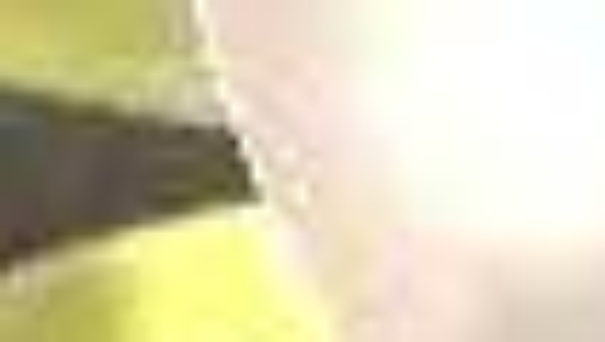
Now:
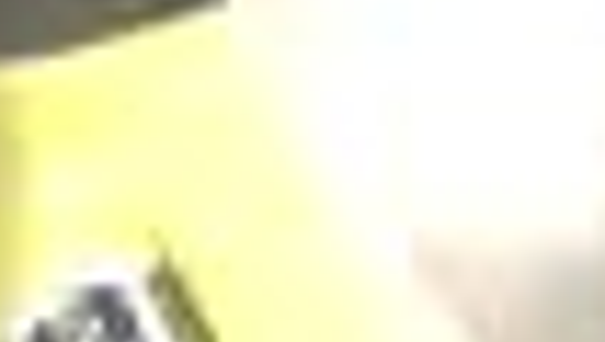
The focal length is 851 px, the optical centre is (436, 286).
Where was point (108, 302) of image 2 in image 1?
out of view
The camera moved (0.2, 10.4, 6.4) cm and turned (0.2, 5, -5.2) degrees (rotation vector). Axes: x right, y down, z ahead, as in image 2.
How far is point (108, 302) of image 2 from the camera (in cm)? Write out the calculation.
In image 1: out of view, so can't triangulate
Depth ≈ 60.9 cm
